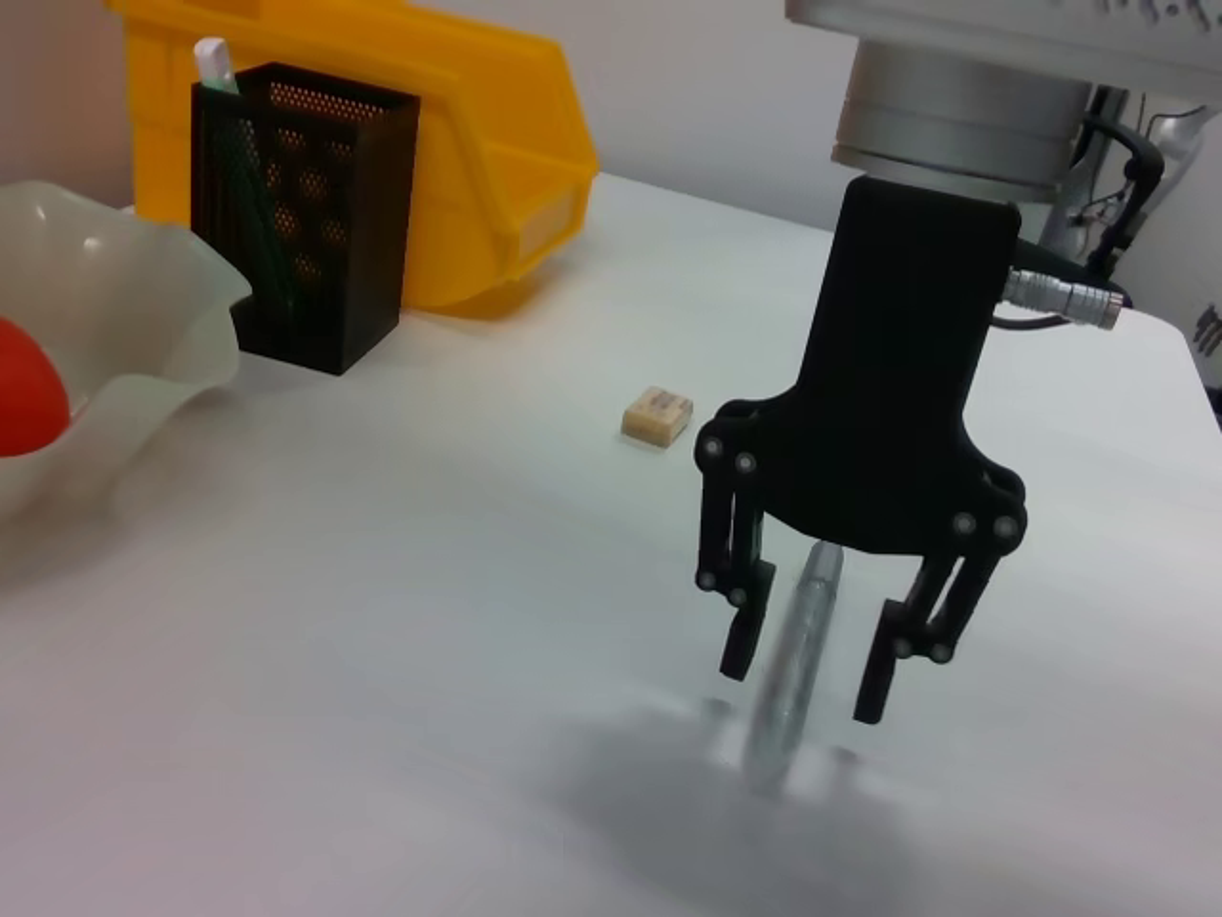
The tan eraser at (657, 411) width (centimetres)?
I'd put it at 2.8cm.
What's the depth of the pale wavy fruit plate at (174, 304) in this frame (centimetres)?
The pale wavy fruit plate at (174, 304) sits about 44.8cm away.
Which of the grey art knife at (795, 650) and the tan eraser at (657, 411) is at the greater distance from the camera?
I'd go with the tan eraser.
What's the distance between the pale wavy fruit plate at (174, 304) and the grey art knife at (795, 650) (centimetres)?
I get 26.6cm.
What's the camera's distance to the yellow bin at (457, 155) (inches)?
The depth is 20.7in.
